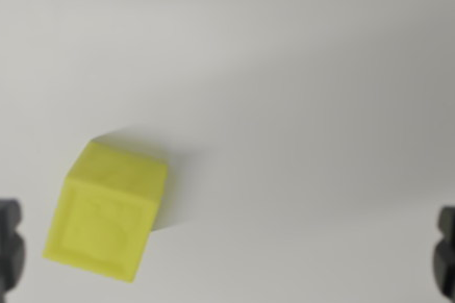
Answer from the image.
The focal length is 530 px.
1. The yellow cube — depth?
12.0 inches
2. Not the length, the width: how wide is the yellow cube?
2.1 inches
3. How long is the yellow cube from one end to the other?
3.0 inches
